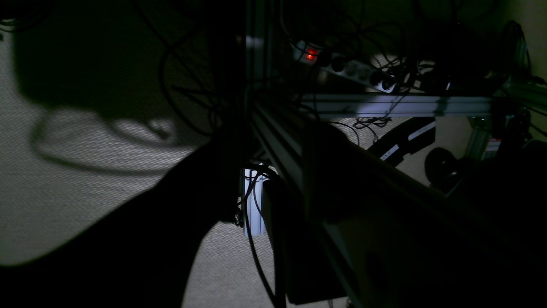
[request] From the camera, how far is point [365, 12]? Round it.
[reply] Around 20 in.
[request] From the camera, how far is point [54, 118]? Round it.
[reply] Around 19 in.
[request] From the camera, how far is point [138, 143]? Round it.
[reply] Around 21 in.
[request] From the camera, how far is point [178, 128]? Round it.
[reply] Around 21 in.
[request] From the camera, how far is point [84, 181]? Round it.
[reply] Around 22 in.
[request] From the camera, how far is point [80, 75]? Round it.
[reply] Around 19 in.
